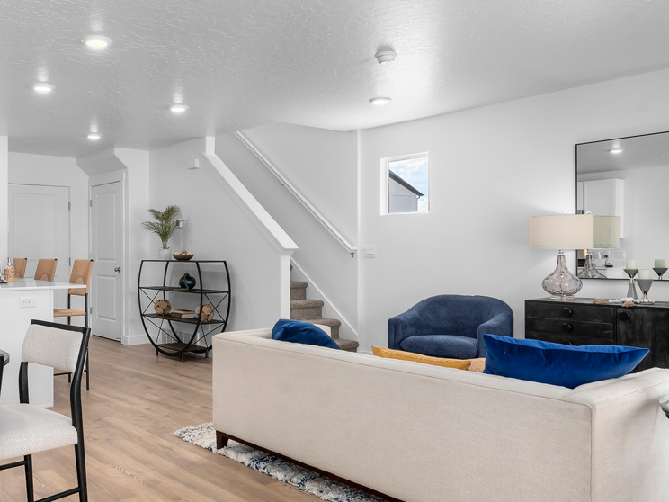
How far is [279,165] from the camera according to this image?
7.33 m

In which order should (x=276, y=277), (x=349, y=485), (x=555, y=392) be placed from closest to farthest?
(x=555, y=392) < (x=349, y=485) < (x=276, y=277)

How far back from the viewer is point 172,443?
12.0 feet

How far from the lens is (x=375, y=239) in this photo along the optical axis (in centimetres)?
650

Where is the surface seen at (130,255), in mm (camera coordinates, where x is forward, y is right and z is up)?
(7370, -2393, -59)

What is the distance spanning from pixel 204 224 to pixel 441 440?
15.9ft

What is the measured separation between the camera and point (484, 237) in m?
5.77

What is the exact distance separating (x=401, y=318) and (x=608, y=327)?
1.53 meters

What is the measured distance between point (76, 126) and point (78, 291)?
183 centimetres

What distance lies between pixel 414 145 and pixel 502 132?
840 millimetres

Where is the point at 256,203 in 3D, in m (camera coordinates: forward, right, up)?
(6.50, -0.80, 0.47)

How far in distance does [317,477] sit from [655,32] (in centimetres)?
303

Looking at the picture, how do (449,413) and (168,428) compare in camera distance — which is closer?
(449,413)

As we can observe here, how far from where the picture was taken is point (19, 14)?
10.1ft

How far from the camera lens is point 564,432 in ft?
7.40

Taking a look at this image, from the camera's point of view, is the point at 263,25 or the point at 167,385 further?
the point at 167,385

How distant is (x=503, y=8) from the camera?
11.3ft

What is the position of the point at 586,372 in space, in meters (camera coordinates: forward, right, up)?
(2.45, 0.84, -0.42)

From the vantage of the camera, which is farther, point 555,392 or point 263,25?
point 263,25

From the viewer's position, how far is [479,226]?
5797 mm

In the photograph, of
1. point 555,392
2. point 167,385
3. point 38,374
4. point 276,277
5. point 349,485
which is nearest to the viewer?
point 555,392

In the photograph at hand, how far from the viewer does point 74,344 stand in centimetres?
242

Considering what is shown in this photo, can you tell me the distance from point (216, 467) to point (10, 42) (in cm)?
261
